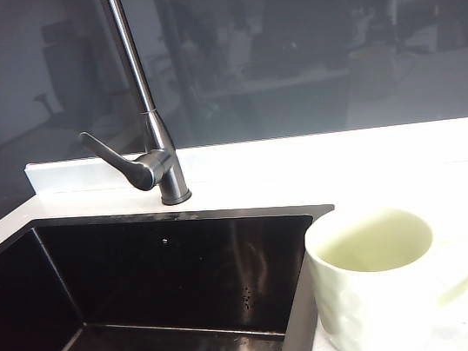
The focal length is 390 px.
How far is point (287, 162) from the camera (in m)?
0.609
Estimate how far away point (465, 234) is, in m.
0.402
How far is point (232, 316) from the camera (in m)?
0.591
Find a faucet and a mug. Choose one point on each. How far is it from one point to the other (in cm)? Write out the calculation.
Faucet: pixel (156, 167), depth ≈ 54.5 cm
Mug: pixel (382, 261), depth ≈ 30.9 cm
Offset across the image ≈ 25.3 cm
Depth offset = 54.5 − 30.9 = 23.6 cm
Straight-line distance = √(offset across the image² + depth offset²) = √(25.3² + 23.6²) = 34.6 cm
